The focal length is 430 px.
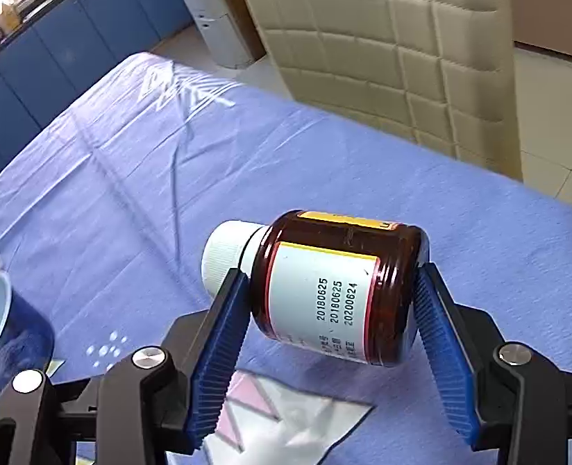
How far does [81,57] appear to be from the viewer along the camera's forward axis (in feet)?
8.379

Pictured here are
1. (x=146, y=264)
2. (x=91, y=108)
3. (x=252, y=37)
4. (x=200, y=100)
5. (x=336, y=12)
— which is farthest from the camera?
(x=252, y=37)

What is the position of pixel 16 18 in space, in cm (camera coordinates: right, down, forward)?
(-203.7, -144.0, 237.5)

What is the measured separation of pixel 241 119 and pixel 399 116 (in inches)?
10.00

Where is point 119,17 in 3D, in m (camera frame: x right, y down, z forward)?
(-1.217, -1.443, 2.556)

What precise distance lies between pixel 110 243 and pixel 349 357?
0.250 metres

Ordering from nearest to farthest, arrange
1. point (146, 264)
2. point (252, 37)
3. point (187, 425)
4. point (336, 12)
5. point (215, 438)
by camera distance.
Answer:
point (187, 425) → point (215, 438) → point (146, 264) → point (336, 12) → point (252, 37)

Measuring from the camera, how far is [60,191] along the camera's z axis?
0.401 meters

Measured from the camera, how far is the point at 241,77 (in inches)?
78.70

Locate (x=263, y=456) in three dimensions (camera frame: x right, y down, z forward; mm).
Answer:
(-13, 103, 177)

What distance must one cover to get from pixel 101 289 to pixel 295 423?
177mm

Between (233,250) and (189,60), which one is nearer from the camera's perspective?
(233,250)

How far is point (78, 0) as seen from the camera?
2.332 meters

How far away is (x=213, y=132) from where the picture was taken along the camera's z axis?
34.8 cm

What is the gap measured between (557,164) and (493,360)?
119.2 centimetres

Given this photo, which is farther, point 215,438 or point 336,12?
point 336,12

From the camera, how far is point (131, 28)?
2.651 meters

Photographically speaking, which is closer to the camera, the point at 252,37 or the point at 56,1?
the point at 252,37

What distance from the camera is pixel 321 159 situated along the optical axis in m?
0.278

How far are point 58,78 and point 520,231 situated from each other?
3.072m

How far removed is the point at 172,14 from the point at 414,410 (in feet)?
10.509

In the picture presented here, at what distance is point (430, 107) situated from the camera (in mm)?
450

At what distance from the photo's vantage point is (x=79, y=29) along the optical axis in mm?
2442
